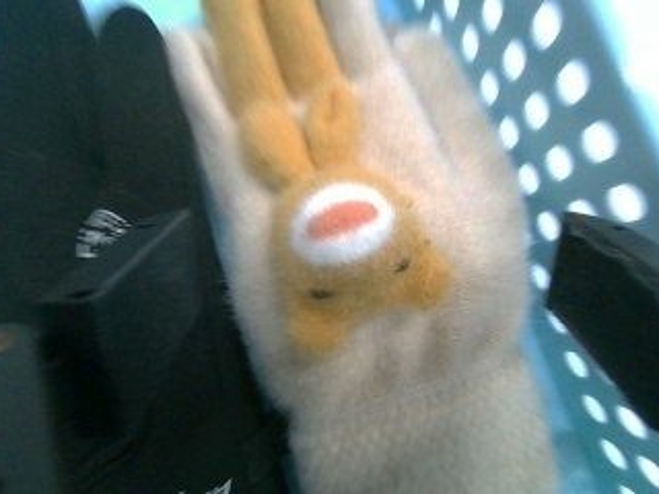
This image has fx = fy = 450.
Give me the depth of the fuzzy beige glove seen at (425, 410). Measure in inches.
4.5 inches

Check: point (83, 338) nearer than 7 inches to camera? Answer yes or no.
Yes

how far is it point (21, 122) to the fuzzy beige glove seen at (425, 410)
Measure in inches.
5.4 inches

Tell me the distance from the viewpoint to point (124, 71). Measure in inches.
5.4 inches

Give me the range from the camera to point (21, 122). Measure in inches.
5.0 inches

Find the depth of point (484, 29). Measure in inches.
4.9 inches

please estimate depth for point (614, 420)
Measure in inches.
4.8 inches

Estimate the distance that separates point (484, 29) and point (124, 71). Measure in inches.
4.2 inches

